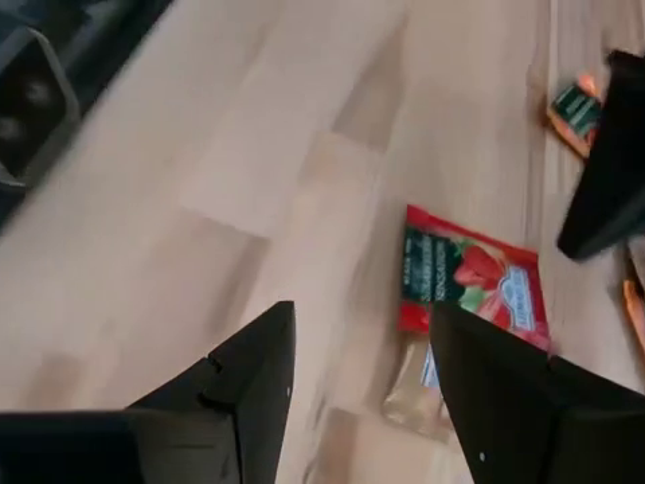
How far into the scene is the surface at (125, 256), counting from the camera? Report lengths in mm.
169 mm.
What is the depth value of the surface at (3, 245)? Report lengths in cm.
16 cm.
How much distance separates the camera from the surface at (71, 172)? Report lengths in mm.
177 mm.
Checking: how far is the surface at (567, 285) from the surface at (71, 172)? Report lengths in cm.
24 cm.
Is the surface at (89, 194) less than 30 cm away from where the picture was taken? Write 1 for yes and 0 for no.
1
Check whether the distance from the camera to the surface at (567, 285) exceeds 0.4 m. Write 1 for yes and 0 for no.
0
